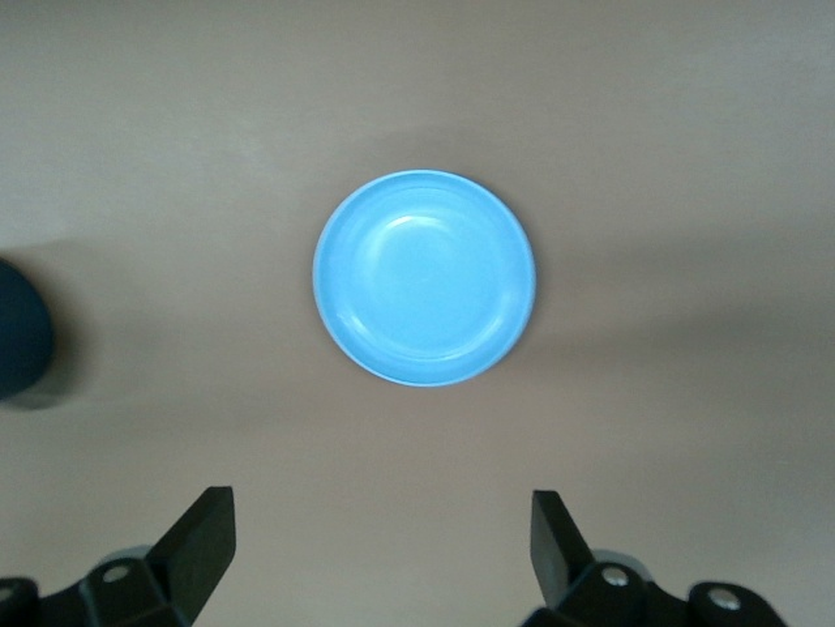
tool tip to the blue plate @ 424,281, distance please
Answer in centimeters.
31.9 centimeters
